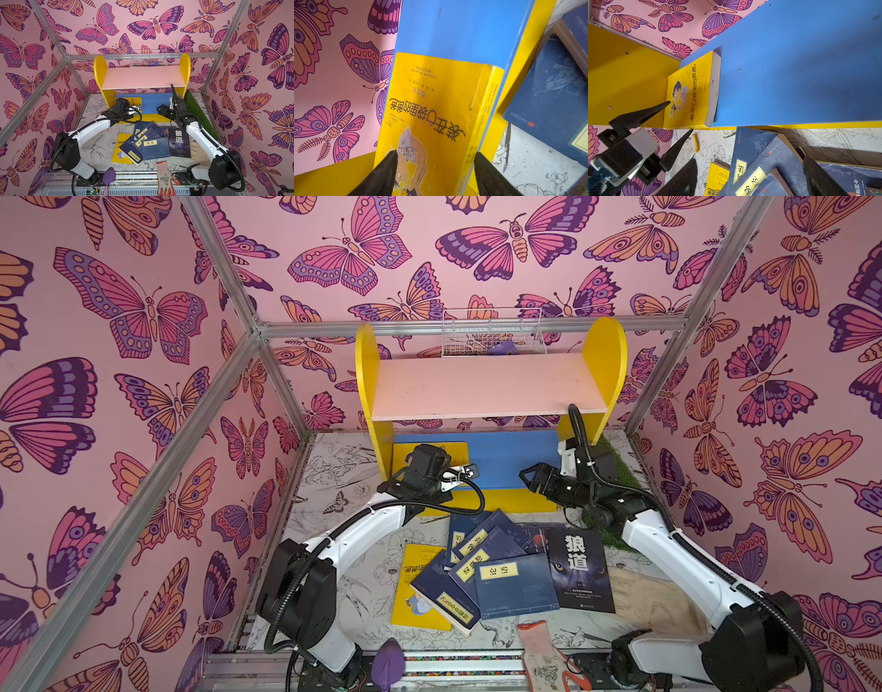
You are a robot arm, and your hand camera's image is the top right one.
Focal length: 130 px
The blue shelf board at (809, 59) lies ahead of the gripper tips, along the gripper axis, by 99 mm.
To line the gripper up with the blue shelf board at (809, 59), it should move 71 mm right and 50 mm up.
